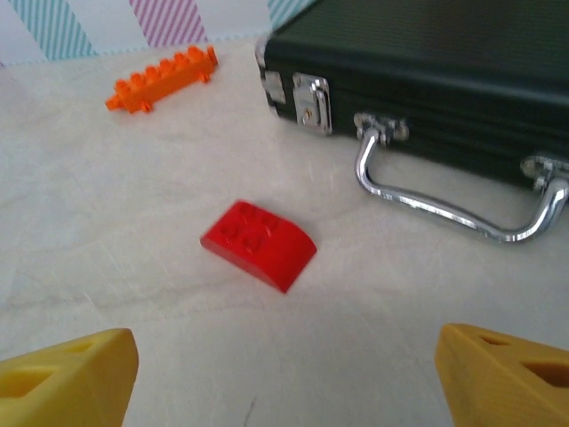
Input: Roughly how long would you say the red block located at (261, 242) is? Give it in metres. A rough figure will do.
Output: 0.05 metres
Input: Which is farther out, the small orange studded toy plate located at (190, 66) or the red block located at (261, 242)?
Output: the small orange studded toy plate
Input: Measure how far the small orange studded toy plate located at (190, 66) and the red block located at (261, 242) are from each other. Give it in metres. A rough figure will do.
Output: 0.24 metres
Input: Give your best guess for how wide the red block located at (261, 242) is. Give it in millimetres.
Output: 35 millimetres
